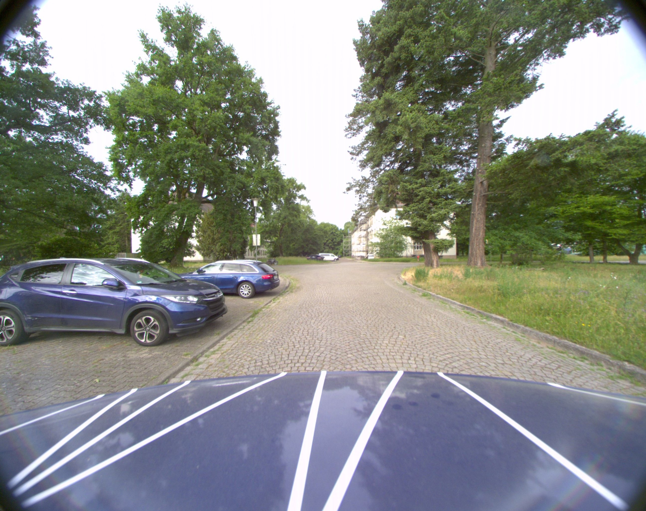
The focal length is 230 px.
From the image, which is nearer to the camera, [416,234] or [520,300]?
[520,300]

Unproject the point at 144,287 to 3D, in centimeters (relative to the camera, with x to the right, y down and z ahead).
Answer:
(-441, 72, 558)

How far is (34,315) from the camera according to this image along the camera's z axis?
3985 millimetres

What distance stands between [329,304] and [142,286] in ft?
17.3

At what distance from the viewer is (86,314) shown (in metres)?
3.93

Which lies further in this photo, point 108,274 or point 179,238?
point 179,238

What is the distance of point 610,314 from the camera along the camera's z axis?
4628mm

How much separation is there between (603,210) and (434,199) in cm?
1566

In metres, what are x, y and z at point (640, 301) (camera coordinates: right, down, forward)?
(7.42, 1.02, 5.32)

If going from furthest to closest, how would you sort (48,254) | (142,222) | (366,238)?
(366,238) > (142,222) > (48,254)

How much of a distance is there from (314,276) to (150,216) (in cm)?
1843

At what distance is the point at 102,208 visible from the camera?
14.8 meters

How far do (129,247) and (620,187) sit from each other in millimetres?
77906

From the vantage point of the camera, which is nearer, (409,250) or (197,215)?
(197,215)

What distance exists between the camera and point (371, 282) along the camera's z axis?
13435 mm

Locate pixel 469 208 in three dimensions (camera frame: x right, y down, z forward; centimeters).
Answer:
(1206, -407, 1883)

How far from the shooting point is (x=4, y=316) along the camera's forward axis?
405 centimetres

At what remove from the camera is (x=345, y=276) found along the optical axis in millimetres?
16934

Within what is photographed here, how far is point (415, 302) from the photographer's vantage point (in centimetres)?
823

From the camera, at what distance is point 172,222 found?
20.6m

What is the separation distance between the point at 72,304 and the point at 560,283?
14.5m

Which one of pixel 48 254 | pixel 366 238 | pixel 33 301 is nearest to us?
pixel 33 301

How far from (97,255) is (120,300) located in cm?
2596
